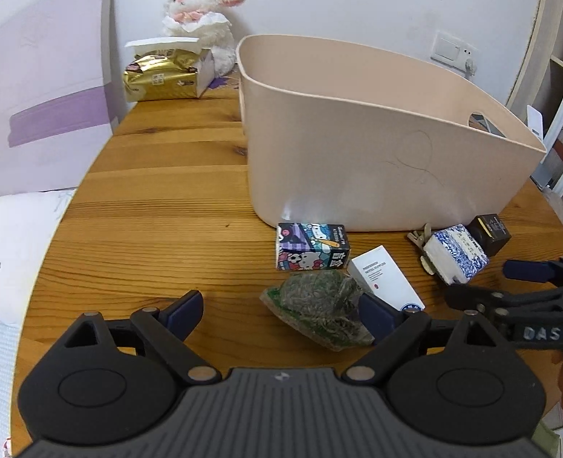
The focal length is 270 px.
Depth-wise, the cartoon-print box at pixel column 312, row 246 exceeds the large beige tub at pixel column 372, row 146 by 41 millimeters.
Subtracting the depth of the blue-and-white box at pixel column 454, row 253 from that of the small metal clip at pixel column 422, row 242 gives 33 millimeters.
The z-distance from the camera to the white plush rabbit at pixel column 202, row 26 is 350 millimeters.
Going straight from the black box at pixel column 490, row 229 to the wooden table at pixel column 165, row 218 covers 294 millimeters.
The spot at pixel column 257, row 36 lies at roughly 228 millimeters from the camera.
The black box at pixel column 490, row 229 is at a depth of 199 millimeters.
